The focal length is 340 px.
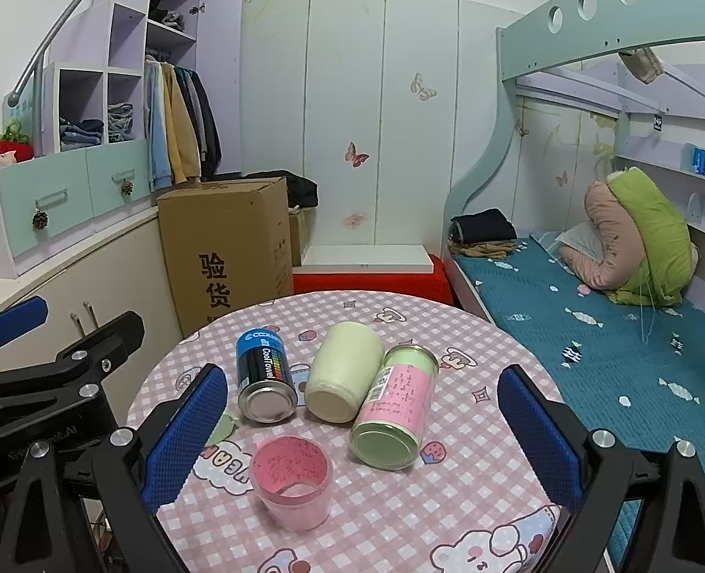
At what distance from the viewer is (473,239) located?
5.109 feet

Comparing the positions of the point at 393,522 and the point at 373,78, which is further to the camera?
the point at 373,78

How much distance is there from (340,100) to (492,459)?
5.561ft

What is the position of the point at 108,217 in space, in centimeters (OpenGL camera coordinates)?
(-86.6, 23.3, -95.3)

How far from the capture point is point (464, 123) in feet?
5.157

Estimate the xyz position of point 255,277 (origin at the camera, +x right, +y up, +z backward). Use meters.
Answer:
(-0.348, 0.029, -1.191)

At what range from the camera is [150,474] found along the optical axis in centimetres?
6.1

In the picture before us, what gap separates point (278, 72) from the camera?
1473mm

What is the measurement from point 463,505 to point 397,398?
12.5cm

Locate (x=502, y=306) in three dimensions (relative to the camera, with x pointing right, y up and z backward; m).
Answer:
(0.548, -0.077, -1.154)

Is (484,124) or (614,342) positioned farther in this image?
(484,124)

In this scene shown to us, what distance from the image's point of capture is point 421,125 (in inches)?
62.64

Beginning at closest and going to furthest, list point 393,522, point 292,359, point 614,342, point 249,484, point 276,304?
point 393,522 < point 249,484 < point 292,359 < point 276,304 < point 614,342

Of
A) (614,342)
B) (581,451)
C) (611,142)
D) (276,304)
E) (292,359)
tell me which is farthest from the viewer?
(611,142)

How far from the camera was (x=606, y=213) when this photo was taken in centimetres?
119.8

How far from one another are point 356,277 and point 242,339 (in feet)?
3.852

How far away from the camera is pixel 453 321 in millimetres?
552

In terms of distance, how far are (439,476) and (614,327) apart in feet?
3.643

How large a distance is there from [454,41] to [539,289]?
4.333 feet

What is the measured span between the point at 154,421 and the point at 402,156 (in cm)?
177.2

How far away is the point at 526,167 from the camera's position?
5.399 feet

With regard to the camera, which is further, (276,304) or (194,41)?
(194,41)

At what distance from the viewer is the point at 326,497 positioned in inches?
9.01
